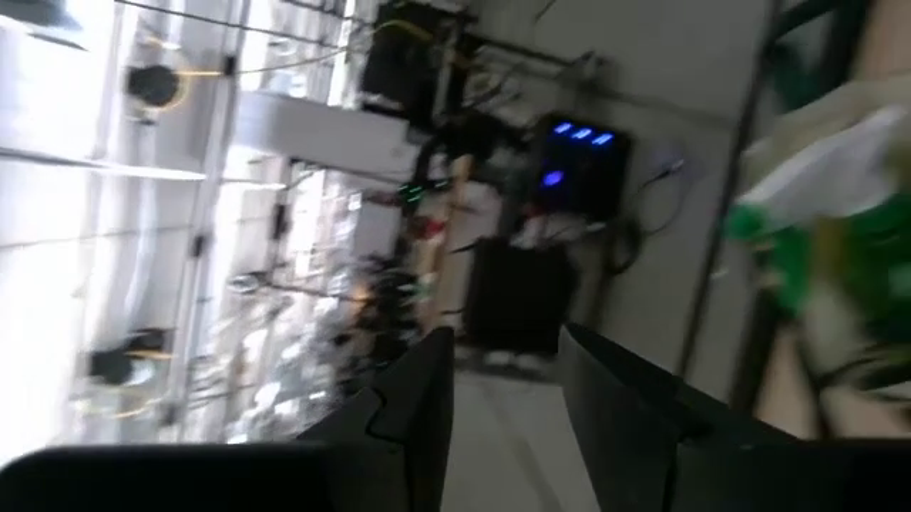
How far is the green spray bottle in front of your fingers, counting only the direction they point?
0.120 m

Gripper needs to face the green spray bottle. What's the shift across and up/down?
Right by 0.167 m / up by 0.017 m

